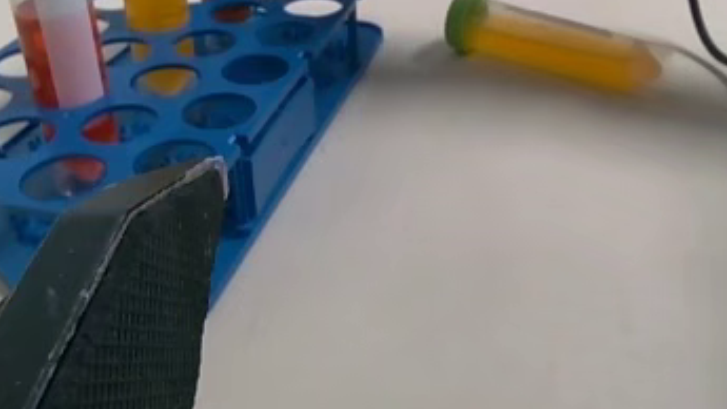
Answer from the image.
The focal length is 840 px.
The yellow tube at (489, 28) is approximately 2.8 cm in width.
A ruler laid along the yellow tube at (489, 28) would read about 10.9 cm.
